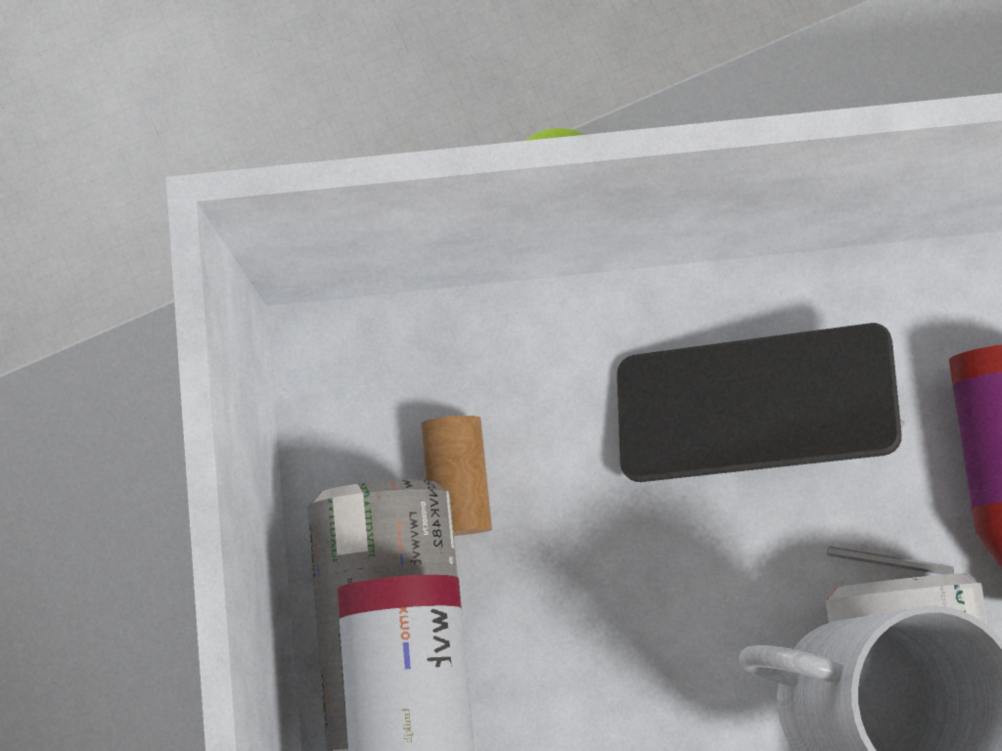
### In this picture, how far from the camera is pixel (x=650, y=741)? Tell me briefly.
Somewhere near 91.1 cm.

### camera to the cylinder at (x=459, y=469) distance pls
Answer in a sentence.
I'd estimate 90.5 cm.

### Distance of the phone at (x=758, y=404) from camera < 170 cm? (Y/N)
Y

### Is distance camera to pixel (x=570, y=742) smaller than 200 cm? (Y/N)
Y

### Next: pixel (x=296, y=707) or pixel (x=629, y=101), which is closer to the camera? Tell me briefly.
Should be pixel (x=296, y=707).

### Camera-to-mug at (x=900, y=685) range? Answer in a sentence.
The mug at (x=900, y=685) sits about 82.9 cm away.

### What's the z-distance of pixel (x=581, y=111) from the camera? Answer in a sentence.
I'd estimate 176.1 cm.

### Does pixel (x=731, y=400) sit beyond the 40 cm mark from the camera? (Y/N)
Y

